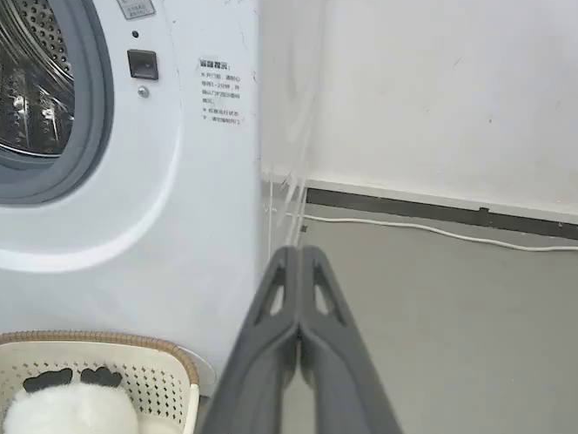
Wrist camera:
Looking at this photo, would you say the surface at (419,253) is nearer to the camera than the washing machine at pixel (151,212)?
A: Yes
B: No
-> B
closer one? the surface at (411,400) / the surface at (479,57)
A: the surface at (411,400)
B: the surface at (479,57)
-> A
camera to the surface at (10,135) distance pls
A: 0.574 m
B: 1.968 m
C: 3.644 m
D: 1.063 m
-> A
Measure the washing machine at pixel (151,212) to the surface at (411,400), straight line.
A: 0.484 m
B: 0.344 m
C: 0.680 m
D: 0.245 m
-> A
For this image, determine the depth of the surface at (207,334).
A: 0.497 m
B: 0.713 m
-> A
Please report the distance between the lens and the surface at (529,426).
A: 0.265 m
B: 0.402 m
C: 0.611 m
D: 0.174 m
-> C
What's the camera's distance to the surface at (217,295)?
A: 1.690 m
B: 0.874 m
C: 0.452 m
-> C
